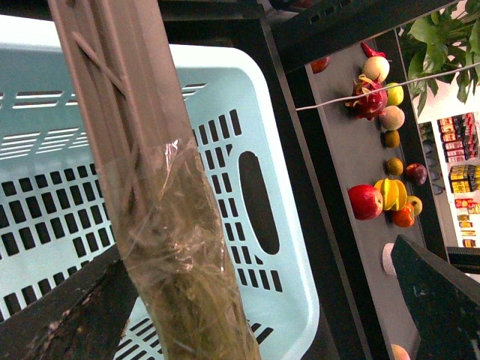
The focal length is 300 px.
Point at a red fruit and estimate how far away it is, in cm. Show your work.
Pixel: (365, 198)
Endpoints: (362, 184), (371, 218)
Apparent span = √((371 − 362)² + (218 − 184)²) = 35 px
Physical span ≈ 9.0 cm
Distance = focal length × physical span / apparent span = 300 × 9.0 / 35 = 77.1 cm
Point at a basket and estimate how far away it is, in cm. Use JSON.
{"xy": [55, 228], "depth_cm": 31.3}
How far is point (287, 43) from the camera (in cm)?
52.2
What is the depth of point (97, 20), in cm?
6.0
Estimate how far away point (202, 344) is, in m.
0.062
